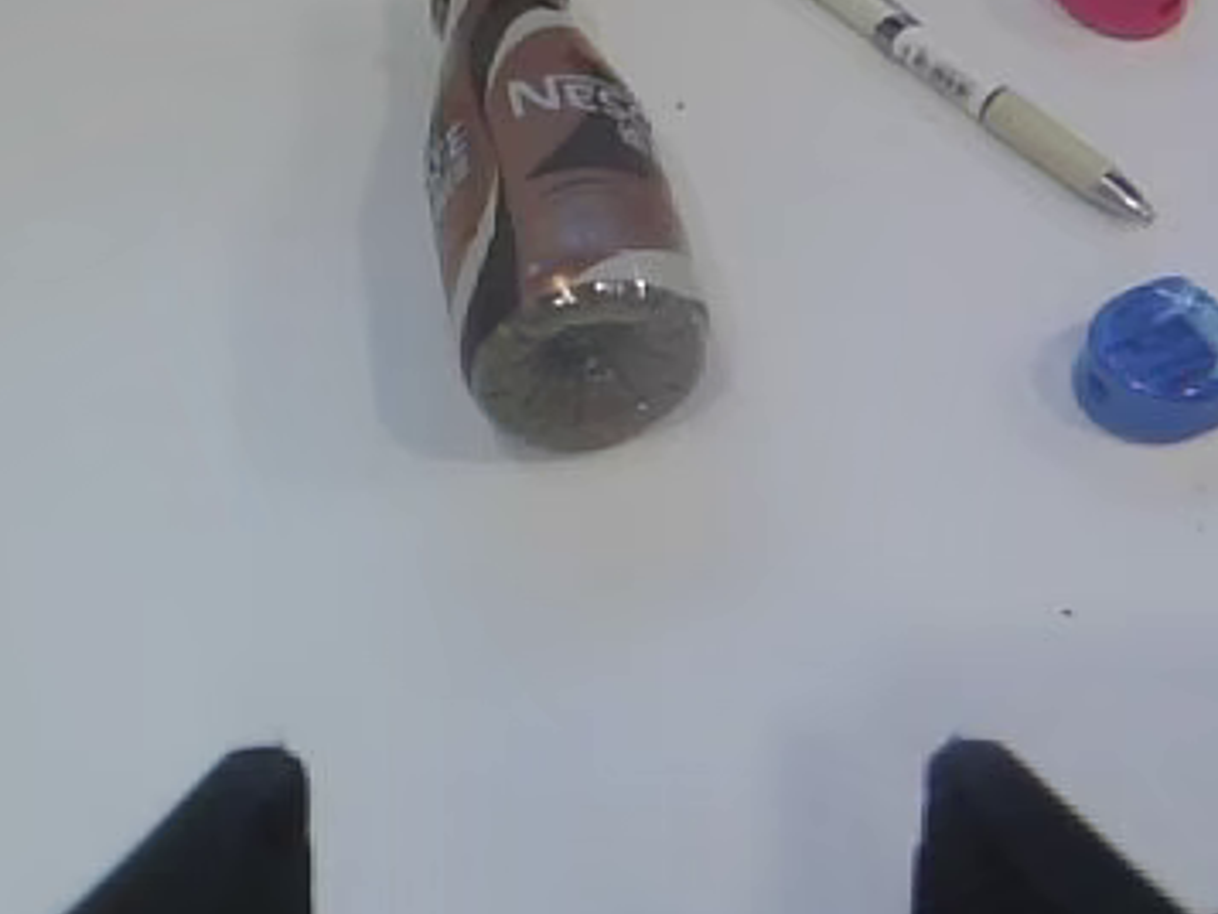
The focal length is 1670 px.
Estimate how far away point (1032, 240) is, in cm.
43.9
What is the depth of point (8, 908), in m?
0.338
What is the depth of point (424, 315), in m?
0.425
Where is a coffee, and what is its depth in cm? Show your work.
Location: (551, 202)
Endpoints: (427, 207), (662, 167)
Size in the image = √((662 − 427)² + (207 − 167)²) = 238 px
Real size ≈ 5.6 cm
Depth = focal length × real size ÷ size in the image = 1670 × 5.6 ÷ 238 = 39.3 cm
